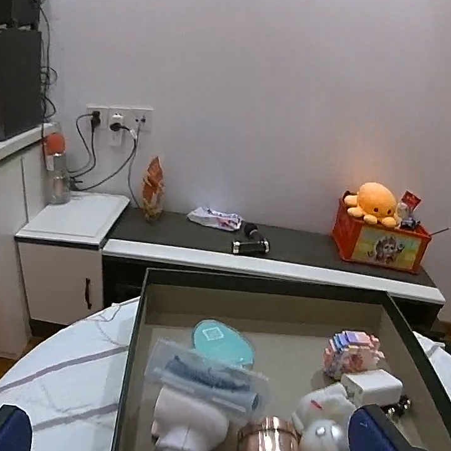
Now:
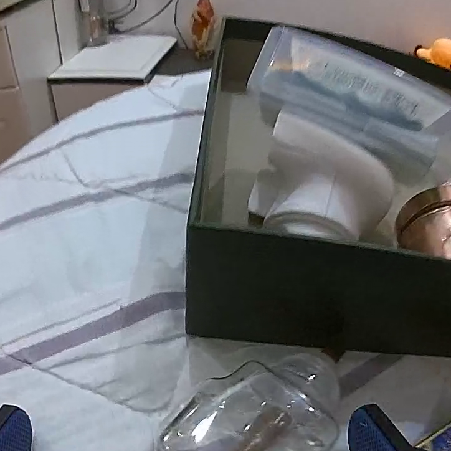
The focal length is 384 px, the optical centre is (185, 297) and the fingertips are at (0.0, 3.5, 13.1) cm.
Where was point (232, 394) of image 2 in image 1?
out of view
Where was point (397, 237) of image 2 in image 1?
[236, 446]
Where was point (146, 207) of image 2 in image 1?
[94, 429]
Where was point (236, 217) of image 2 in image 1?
[144, 436]
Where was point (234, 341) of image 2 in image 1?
out of view
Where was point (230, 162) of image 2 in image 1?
[145, 394]
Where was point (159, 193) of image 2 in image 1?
[101, 418]
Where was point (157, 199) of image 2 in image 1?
[100, 423]
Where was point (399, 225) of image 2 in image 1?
[238, 439]
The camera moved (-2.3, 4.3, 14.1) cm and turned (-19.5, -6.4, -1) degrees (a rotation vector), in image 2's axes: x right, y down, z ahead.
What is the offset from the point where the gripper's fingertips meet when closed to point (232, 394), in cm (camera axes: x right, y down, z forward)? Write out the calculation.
Match in image 1: out of view, so can't triangulate
Depth by eye ≈ 12.0 cm
Right of the camera = (x - centre x) * depth / focal length = (232 - 185) * 12.0 / 384 = 1.5 cm
Down from the camera = (y - centre y) * depth / focal length = (394 - 297) * 12.0 / 384 = 3.0 cm
Offset = (right, down, depth) - fingertips = (1.5, 3.0, 12.0) - (0.0, 3.5, 13.1) = (1.5, -0.5, -1.1) cm
Between the fingers? yes
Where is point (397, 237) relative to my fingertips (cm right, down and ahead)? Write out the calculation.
Match in image 1: (236, 446)
Lens distortion: too large to triangulate
Depth by eye ≈ 14.8 cm
Right of the camera ≈ 9.2 cm
Down from the camera ≈ -2.6 cm
Offset = (right, down, depth) - fingertips = (9.2, -2.6, 14.8) - (0.0, 3.5, 13.1) = (9.2, -6.1, 1.7) cm
Between the fingers? no
